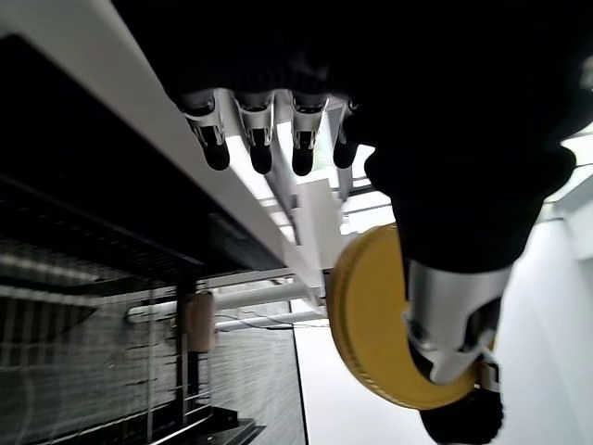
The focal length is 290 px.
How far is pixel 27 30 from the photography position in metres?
0.126

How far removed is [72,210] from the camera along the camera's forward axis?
0.308 metres

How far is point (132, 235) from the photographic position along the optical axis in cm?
38.3

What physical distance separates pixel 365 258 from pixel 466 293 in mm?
183

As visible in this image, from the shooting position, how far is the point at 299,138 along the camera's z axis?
0.161 meters

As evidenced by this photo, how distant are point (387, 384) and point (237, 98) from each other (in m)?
0.286

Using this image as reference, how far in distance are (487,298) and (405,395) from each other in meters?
0.238

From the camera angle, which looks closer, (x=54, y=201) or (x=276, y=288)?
(x=54, y=201)

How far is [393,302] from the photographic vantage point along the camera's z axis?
0.946 ft

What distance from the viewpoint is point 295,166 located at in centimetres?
18.2

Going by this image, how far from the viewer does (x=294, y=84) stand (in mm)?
68

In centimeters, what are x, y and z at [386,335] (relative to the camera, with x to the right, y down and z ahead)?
(8.3, 9.5, 28.7)

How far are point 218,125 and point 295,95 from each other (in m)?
0.041

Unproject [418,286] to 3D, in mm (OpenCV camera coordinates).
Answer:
(43, 18, 108)

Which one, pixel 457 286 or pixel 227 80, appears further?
pixel 457 286

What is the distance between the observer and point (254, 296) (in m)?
0.949

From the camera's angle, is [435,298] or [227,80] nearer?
[227,80]

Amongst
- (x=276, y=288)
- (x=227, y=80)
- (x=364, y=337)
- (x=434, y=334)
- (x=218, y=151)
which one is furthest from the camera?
(x=276, y=288)

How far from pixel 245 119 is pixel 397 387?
0.283m

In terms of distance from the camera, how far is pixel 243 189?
268 mm

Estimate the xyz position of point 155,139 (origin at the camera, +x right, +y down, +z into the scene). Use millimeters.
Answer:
(-99, -67, 196)

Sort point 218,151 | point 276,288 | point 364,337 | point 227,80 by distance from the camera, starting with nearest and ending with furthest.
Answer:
point 227,80 < point 218,151 < point 364,337 < point 276,288

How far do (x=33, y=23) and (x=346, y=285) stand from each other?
0.261 meters
